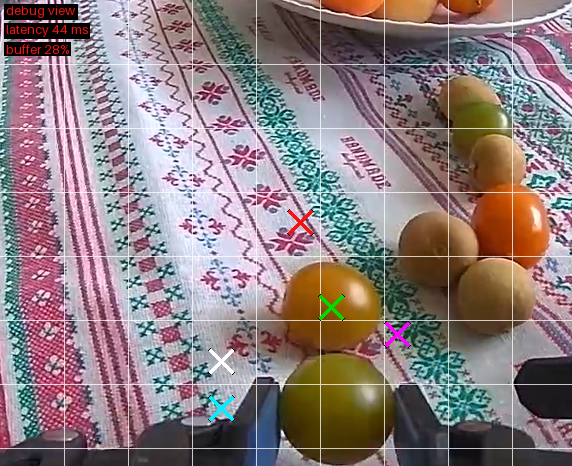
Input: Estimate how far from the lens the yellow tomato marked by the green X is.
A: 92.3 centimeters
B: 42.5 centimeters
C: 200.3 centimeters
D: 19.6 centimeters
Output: D
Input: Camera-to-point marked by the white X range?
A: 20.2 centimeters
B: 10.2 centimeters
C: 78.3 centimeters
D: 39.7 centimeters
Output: A
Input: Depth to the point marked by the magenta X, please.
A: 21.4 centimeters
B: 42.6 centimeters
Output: A
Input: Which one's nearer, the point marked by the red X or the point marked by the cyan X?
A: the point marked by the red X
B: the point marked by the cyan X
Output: B
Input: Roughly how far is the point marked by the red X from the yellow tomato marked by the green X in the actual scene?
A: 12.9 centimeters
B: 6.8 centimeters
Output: B
